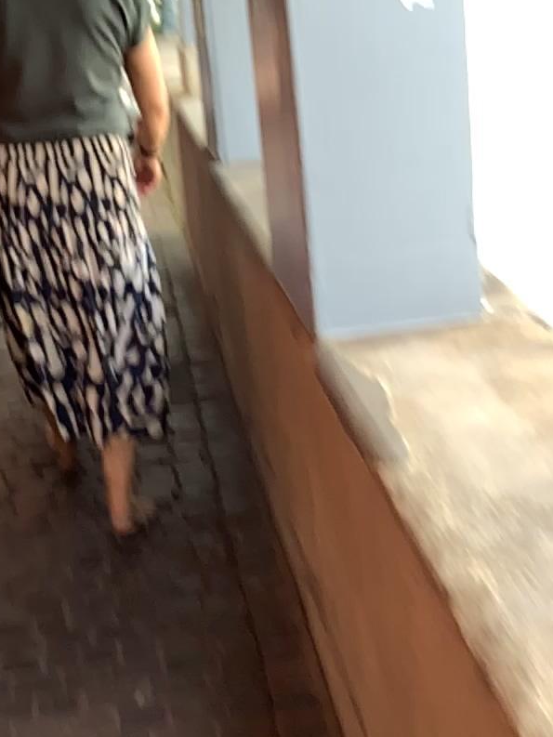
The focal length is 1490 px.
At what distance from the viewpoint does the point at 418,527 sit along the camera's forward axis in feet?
5.65

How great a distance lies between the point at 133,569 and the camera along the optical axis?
352cm

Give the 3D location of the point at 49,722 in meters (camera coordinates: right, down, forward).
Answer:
(-0.43, 0.68, 2.80)

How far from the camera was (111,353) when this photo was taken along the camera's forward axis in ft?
11.8

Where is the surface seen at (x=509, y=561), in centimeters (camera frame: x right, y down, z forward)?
(25, 21, 159)

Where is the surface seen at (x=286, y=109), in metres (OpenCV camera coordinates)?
(0.02, -0.41, 2.38)

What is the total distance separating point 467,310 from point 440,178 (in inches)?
9.4

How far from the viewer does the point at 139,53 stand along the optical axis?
141 inches

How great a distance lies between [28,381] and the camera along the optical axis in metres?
3.71

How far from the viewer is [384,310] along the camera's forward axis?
8.15 feet

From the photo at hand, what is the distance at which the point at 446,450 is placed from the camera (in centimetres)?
191

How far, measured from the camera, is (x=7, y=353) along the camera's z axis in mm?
3730

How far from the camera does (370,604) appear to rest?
2.17 metres
